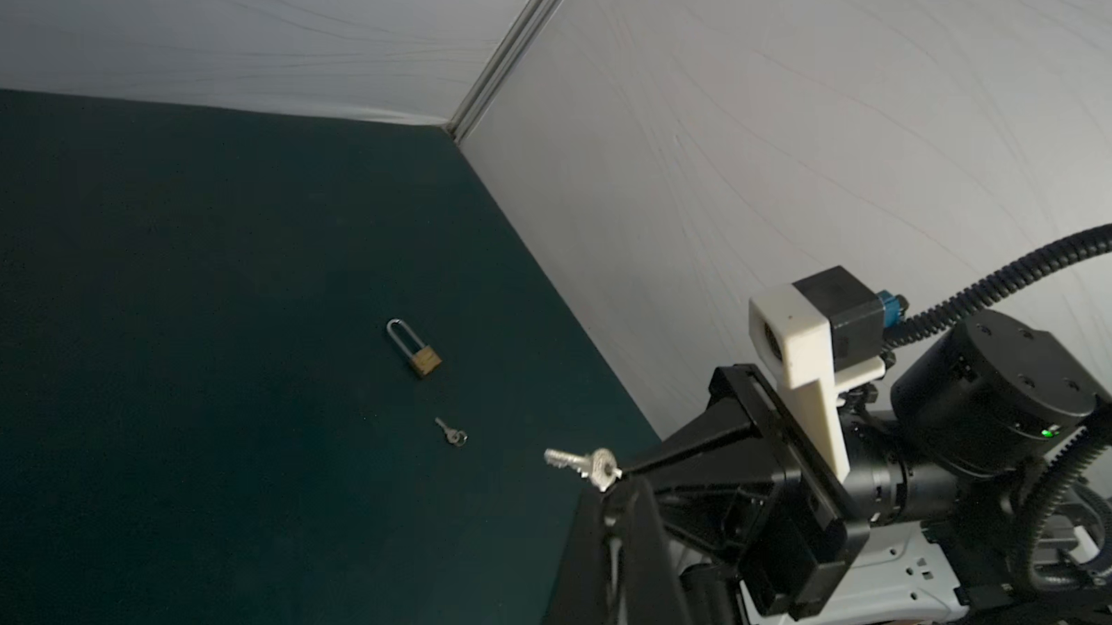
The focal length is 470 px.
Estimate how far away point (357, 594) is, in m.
0.382
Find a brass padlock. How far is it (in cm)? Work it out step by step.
Position in the image: (422, 359)
Opposite edges: (390, 320), (433, 371)
Size in pixels = sqrt((433 - 390)^2 + (371 - 320)^2) = 67 px
True size ≈ 7.7 cm
Depth = focal length * true size / size in pixels = 470 * 7.7 / 67 = 54.0 cm
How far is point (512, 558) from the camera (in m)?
0.485
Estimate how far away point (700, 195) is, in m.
0.733
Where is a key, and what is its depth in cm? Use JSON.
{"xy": [598, 466], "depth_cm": 21.7}
